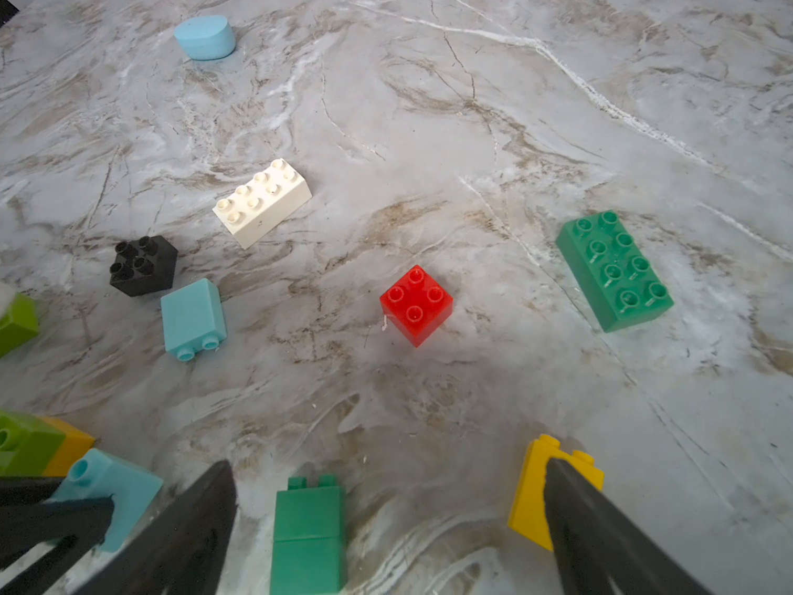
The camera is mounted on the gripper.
Give the along-axis distance from the fingertip plane to the yellow brick at [530, 488]. Use mm. Reply in plain English. 43 millimeters in the pointing direction.
Give the along-axis distance from the fingertip plane to the white brick at [264, 202]. Use mm. Reply in plain English. 188 millimeters in the pointing direction.
Give the along-axis distance from the fingertip plane to the dark green eight-stud brick at [614, 271]. Use mm. Reply in plain English. 119 millimeters in the pointing direction.
Give the along-axis distance from the fingertip plane to the red brick at [415, 303]. Use mm. Reply in plain English. 117 millimeters in the pointing direction.
